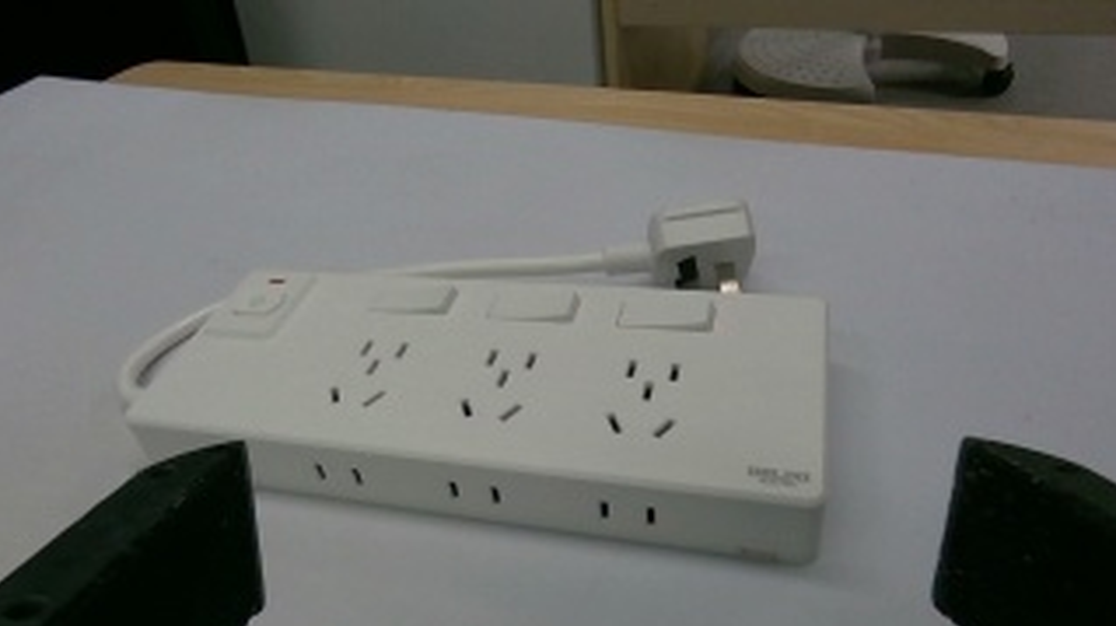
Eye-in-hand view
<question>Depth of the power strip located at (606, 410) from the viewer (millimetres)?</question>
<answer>217 millimetres</answer>
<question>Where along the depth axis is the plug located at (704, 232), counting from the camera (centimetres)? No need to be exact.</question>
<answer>26 centimetres</answer>
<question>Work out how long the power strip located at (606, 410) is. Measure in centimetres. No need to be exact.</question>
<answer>21 centimetres</answer>
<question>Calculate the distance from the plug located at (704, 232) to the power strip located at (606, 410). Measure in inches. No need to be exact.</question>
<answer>3 inches</answer>
